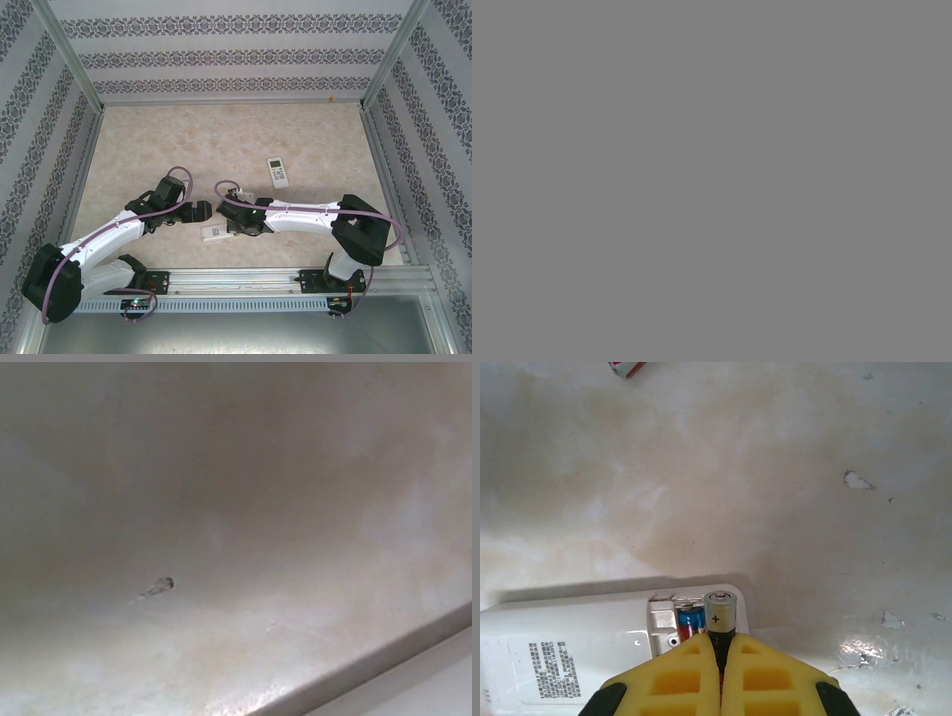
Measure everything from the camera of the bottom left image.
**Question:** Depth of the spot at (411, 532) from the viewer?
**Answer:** Looks like 174 mm.

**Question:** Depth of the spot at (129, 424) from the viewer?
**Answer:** Looks like 145 mm.

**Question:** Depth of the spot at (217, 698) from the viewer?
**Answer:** Looks like 159 mm.

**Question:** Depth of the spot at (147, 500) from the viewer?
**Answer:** Looks like 148 mm.

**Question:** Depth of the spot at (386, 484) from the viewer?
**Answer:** Looks like 170 mm.

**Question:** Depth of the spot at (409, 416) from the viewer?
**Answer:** Looks like 170 mm.

